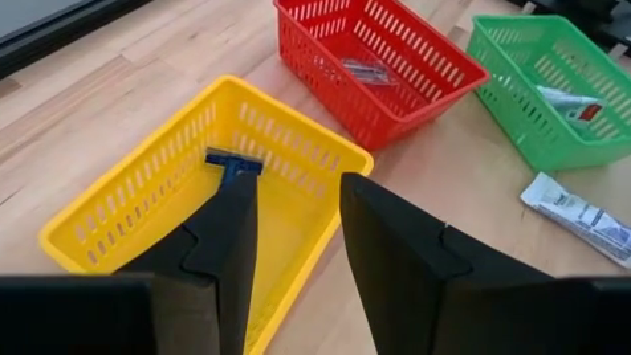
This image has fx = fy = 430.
Moving the yellow bin located at (162, 182) toward the white toothpaste tube located at (625, 247): is that a move to the left or to the right in this view?

right

The direction from the white toothpaste tube located at (625, 247) to the yellow bin located at (162, 182) in the image: down or up?

up

